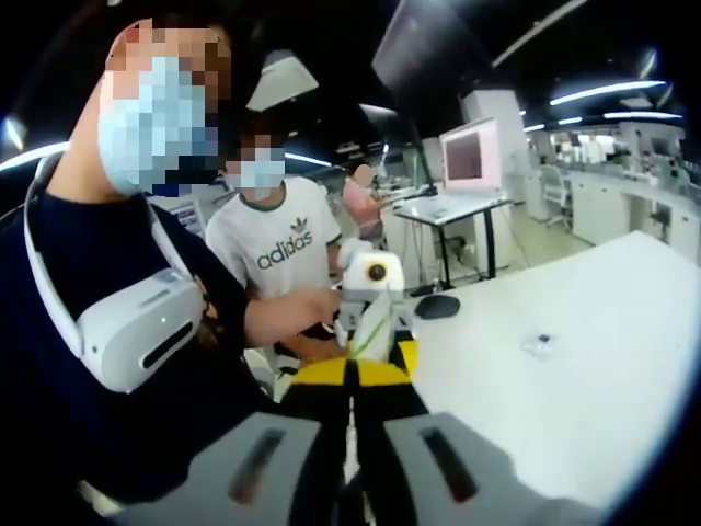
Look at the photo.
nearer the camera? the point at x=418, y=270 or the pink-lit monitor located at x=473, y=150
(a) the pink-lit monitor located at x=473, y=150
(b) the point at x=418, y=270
(a)

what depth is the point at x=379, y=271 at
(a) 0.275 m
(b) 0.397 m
(a)

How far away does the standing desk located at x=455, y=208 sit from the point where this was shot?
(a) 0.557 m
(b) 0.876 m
(a)

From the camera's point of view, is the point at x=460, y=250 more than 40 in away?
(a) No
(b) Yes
(b)

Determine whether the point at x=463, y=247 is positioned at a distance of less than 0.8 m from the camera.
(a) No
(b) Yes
(a)

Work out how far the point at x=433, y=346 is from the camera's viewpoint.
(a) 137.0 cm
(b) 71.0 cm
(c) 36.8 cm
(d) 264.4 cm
(c)

